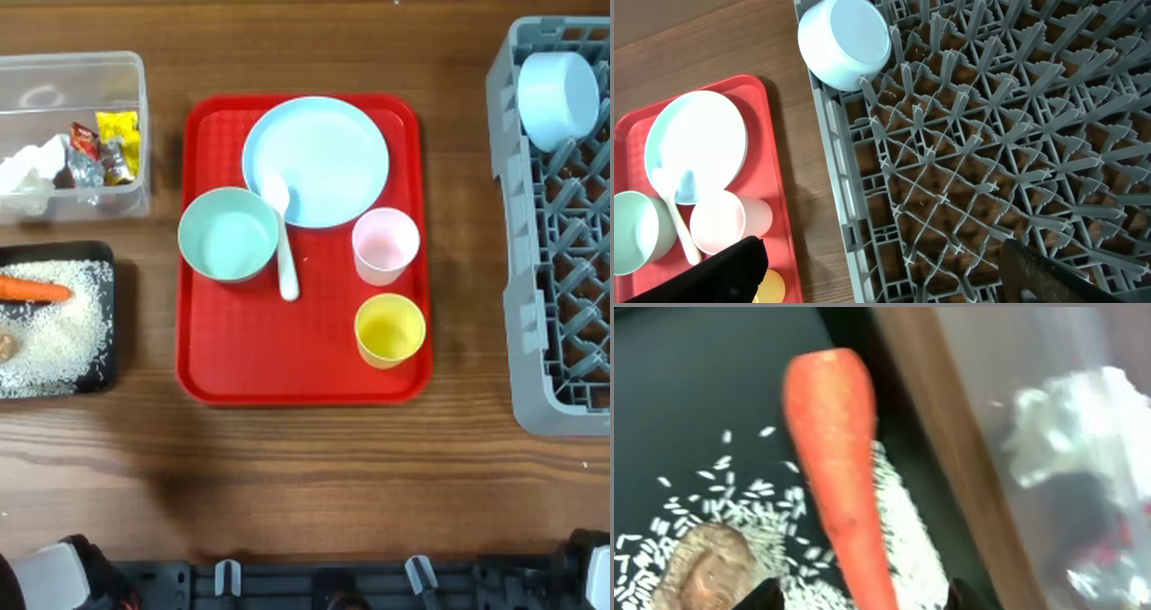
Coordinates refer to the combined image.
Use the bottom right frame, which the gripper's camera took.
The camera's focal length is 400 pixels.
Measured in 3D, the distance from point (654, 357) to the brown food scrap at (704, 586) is 4 inches.
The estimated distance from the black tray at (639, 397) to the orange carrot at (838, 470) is 4 inches.
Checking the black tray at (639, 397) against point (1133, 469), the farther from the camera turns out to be point (1133, 469).
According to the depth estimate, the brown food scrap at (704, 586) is 6 inches from the camera.
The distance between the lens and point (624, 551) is 7 inches.
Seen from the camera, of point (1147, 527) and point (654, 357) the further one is point (1147, 527).
